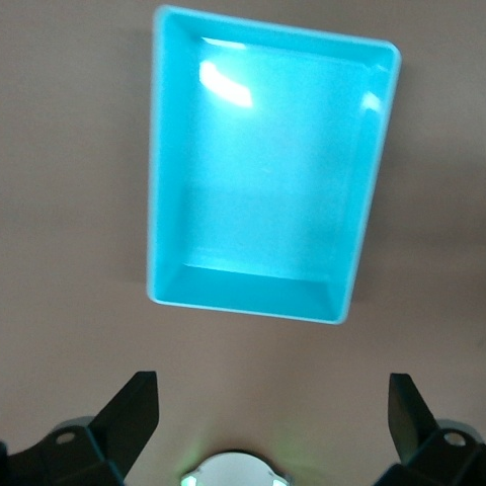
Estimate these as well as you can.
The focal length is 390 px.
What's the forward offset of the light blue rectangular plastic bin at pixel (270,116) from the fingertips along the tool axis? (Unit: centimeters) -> 35.8 centimeters or so.
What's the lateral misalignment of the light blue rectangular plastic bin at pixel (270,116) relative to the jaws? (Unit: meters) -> Looks like 0.025 meters left.
